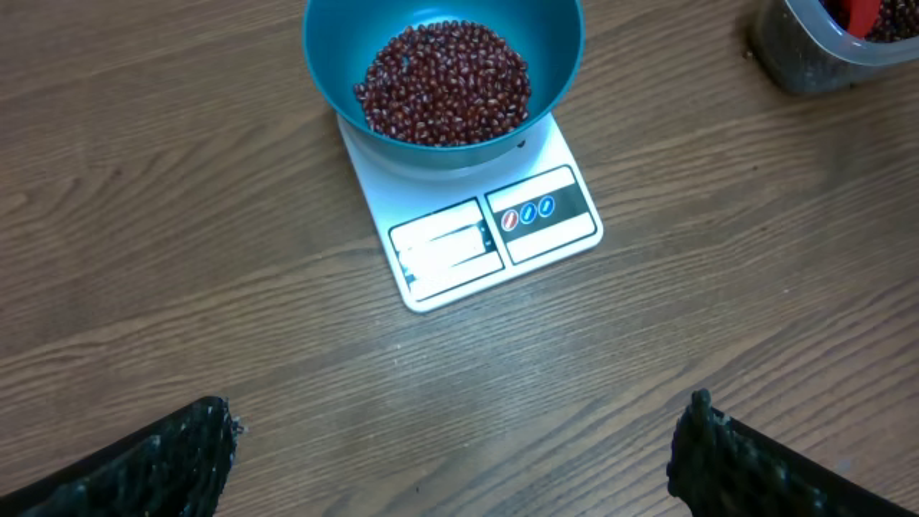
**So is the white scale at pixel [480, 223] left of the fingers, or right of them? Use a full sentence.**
To line up with the white scale at pixel [480, 223], the gripper must shift right.

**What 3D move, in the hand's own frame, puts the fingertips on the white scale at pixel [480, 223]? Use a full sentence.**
Using the gripper's own axes, the move from the fingertips to the white scale at pixel [480, 223] is 1.3 cm right, 5.0 cm down and 23.7 cm forward.

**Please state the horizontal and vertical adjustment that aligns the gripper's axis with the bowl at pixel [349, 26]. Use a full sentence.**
The sideways and vertical offset from the gripper's axis to the bowl at pixel [349, 26] is 7.5 cm left and 7.6 cm up.

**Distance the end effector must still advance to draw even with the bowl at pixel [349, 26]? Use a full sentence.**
The axial distance from the jaws to the bowl at pixel [349, 26] is 27.6 cm.

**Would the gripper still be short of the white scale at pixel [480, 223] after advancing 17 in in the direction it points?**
no

